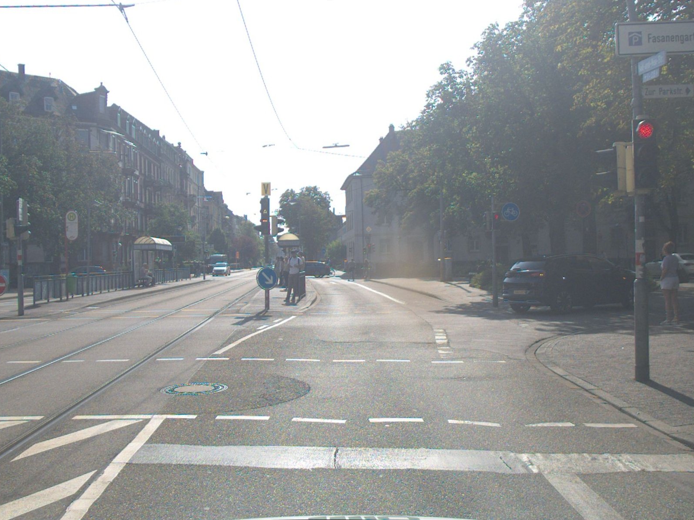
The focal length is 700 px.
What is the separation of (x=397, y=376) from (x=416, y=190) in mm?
49126

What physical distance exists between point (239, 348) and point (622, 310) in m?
12.0

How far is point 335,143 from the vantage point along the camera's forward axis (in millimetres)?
43302

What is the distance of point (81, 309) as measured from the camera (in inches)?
929

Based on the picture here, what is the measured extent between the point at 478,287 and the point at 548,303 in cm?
1337

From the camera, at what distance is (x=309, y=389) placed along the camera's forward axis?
26.5 ft

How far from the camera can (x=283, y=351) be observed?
11.7 meters

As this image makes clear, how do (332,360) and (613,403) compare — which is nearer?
(613,403)

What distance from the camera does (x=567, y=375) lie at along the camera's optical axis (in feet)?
30.8

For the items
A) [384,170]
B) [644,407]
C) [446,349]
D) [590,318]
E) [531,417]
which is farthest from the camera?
[384,170]

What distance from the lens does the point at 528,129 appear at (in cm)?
2612

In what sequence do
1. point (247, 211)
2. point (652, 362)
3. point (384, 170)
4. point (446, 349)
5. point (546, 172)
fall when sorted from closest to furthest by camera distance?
point (652, 362), point (446, 349), point (247, 211), point (546, 172), point (384, 170)

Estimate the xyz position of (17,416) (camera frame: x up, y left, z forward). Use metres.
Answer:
(-1.49, 3.30, 6.92)

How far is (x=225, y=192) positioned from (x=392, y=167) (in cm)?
4698

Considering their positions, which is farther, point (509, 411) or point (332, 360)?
point (332, 360)

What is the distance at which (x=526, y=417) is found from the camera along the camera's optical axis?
689 centimetres

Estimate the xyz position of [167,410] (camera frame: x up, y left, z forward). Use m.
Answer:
(-1.44, 1.81, 7.02)

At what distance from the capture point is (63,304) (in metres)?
25.2

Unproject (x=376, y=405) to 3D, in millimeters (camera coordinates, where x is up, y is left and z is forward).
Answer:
(-1450, -311, 7344)

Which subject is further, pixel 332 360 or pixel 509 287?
pixel 509 287

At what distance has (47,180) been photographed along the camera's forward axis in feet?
153

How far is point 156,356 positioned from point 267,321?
656 cm

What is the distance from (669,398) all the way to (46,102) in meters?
72.4
